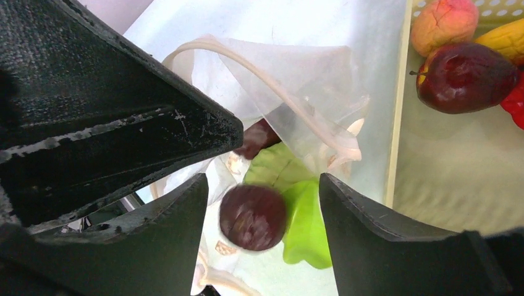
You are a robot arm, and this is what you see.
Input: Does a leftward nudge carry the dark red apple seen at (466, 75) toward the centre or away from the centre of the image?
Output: toward the centre
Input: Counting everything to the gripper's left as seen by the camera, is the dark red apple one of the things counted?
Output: no
